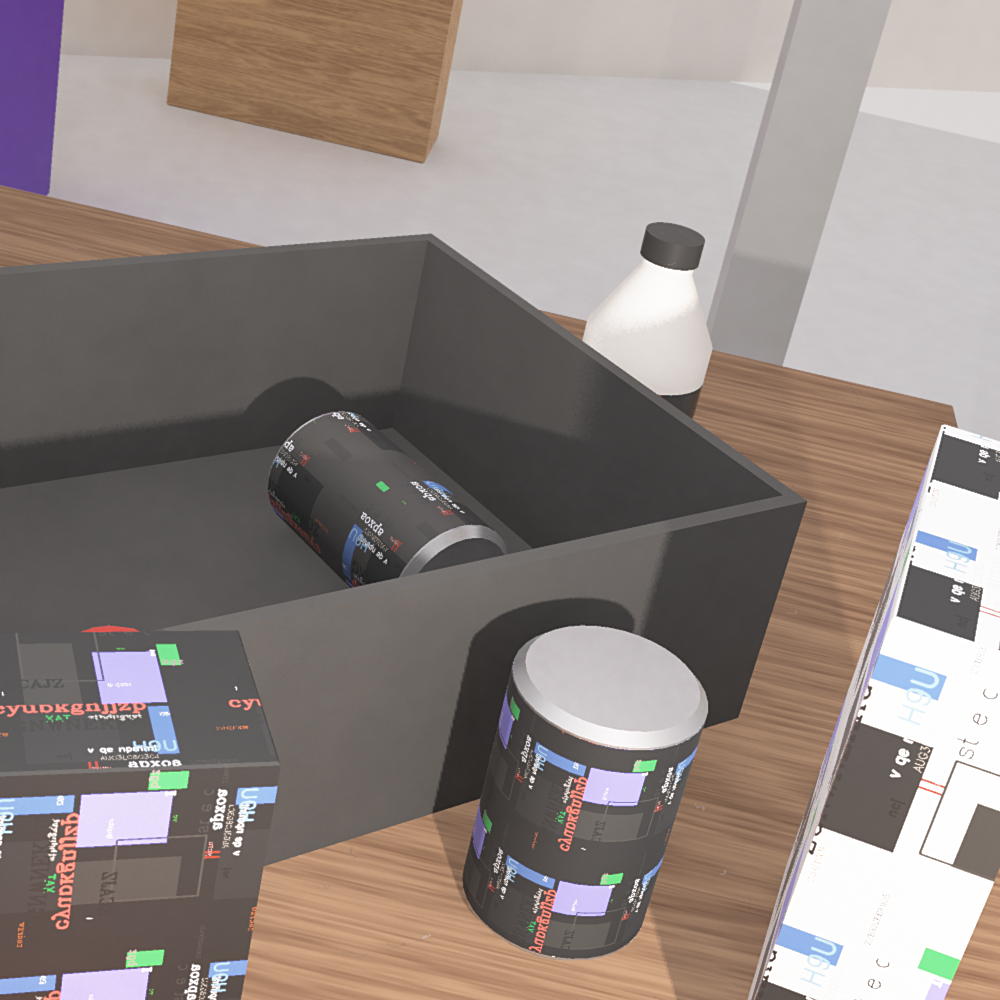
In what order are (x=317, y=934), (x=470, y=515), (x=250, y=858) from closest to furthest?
(x=250, y=858) < (x=317, y=934) < (x=470, y=515)

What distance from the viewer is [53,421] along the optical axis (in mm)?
897

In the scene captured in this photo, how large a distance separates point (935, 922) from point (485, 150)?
12.078ft

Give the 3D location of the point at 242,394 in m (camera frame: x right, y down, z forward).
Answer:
(-0.137, -0.056, 0.960)

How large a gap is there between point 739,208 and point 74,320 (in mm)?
1544

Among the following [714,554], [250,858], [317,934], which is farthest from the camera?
[714,554]

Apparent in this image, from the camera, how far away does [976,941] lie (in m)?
0.746

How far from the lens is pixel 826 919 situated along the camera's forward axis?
0.583 metres

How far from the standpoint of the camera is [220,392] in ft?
3.118

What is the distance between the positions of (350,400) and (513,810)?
395 millimetres

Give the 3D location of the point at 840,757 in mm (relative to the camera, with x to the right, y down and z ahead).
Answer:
(108, 82, 573)

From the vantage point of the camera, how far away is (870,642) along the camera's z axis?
64.9 cm

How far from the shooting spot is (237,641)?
1.786 ft

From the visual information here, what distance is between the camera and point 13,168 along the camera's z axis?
10.332ft

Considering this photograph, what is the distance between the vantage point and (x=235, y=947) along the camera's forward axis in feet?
1.736

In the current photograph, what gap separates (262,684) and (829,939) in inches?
8.54

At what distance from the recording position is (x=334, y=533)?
849 mm

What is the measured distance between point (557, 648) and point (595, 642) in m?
0.017

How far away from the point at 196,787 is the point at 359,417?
1.396 feet

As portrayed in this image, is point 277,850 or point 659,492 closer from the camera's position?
point 277,850

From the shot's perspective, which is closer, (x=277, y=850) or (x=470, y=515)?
(x=277, y=850)

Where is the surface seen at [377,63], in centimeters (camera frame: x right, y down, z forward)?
(-26.3, -93.7, 386.5)

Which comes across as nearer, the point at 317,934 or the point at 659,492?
the point at 317,934
